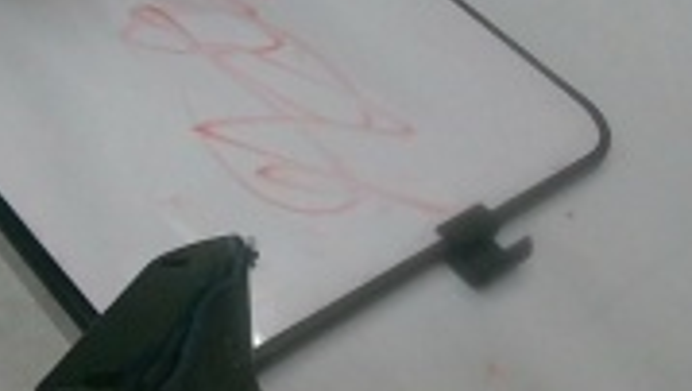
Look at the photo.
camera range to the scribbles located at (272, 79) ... 0.231 meters.
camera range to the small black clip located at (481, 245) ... 0.204 meters.
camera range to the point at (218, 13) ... 0.246 meters.
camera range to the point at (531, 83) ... 0.258 meters.
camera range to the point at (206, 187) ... 0.199 meters.
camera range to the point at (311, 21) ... 0.253 meters.
